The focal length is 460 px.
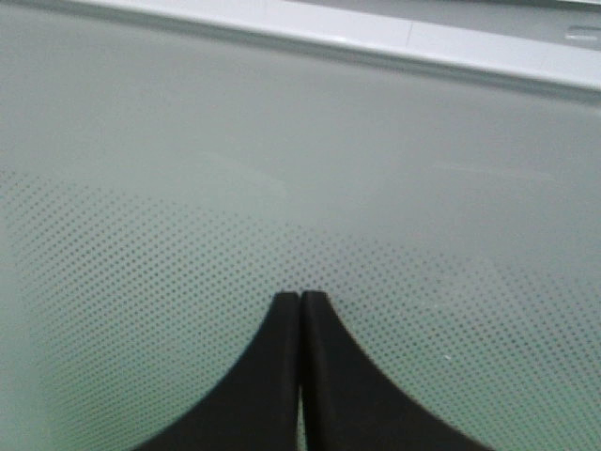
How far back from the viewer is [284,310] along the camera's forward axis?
0.341 ft

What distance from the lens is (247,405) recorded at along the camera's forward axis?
0.070m

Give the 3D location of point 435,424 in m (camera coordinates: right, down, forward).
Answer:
(0.019, 0.030, 0.065)

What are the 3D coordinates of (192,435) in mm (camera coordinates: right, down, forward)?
(-14, 30, 62)

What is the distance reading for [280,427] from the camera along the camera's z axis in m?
0.064

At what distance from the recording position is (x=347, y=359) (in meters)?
0.084

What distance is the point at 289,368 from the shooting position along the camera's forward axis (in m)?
0.082

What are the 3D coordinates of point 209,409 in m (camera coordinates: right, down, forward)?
(-0.013, 0.031, 0.070)

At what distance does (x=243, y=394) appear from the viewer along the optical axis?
0.074 metres

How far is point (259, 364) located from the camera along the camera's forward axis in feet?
0.272

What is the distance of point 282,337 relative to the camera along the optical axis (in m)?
0.092

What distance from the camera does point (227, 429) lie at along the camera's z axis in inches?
2.50
